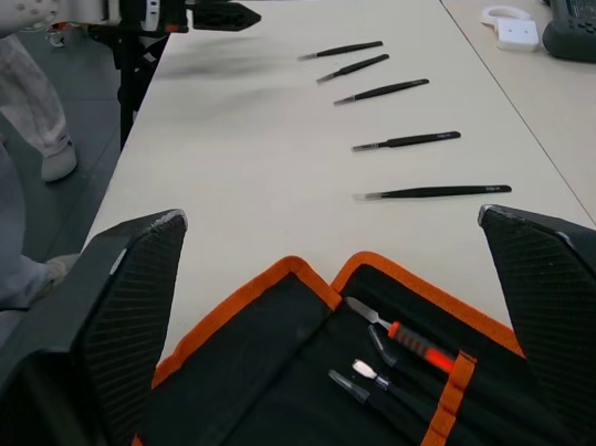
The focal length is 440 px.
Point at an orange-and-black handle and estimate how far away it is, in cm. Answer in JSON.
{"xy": [407, 338], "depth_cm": 24.9}
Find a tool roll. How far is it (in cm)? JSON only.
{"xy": [244, 389], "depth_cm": 23.7}
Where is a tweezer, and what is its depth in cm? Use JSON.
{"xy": [348, 49], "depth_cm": 53.9}
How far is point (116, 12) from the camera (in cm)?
41.3
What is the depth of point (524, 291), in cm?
8.6
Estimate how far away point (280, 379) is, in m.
0.242
